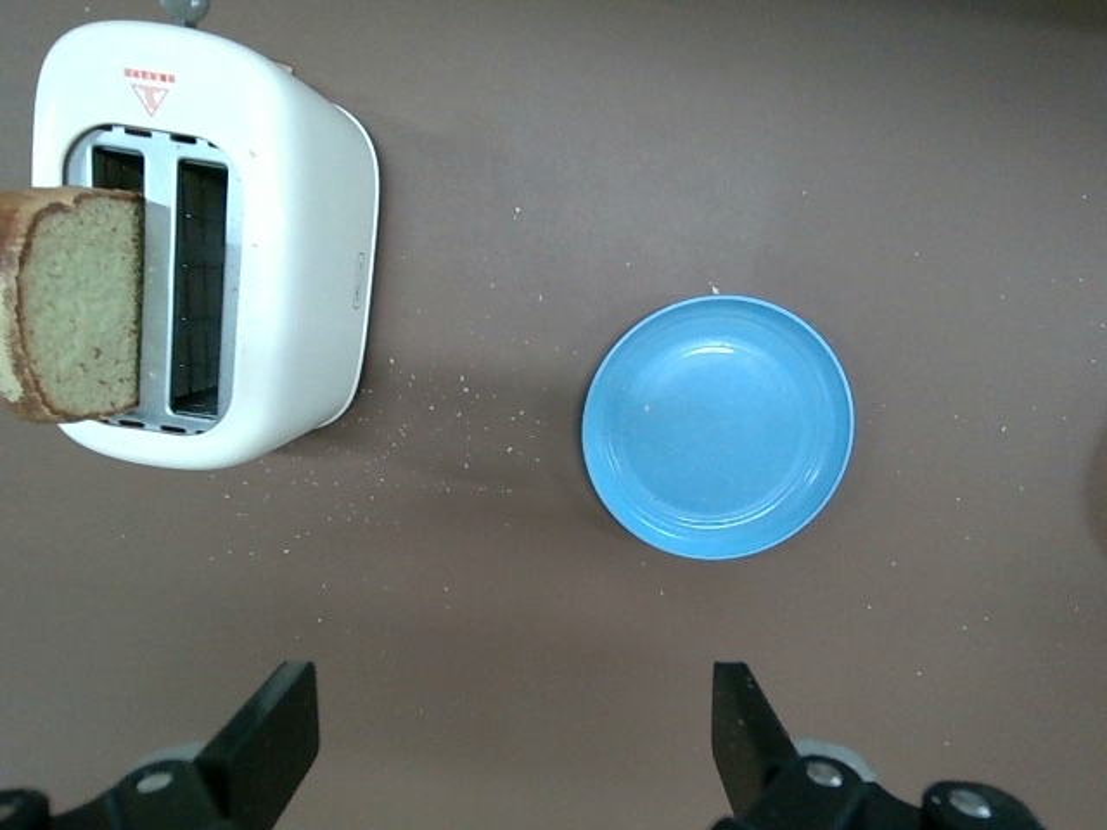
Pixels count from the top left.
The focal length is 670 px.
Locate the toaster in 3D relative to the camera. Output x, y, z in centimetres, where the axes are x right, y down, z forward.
[-14.7, -12.1, 32.2]
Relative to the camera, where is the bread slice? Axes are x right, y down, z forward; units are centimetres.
[-21.3, -7.9, 29.0]
